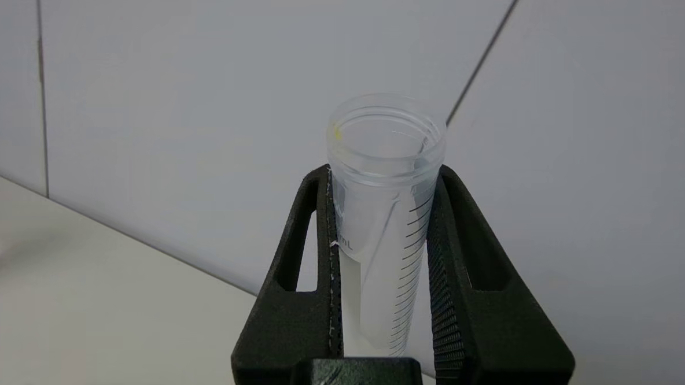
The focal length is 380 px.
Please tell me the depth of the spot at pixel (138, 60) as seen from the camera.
367 mm
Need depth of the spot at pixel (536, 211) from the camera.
350 mm
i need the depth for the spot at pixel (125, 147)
417 mm
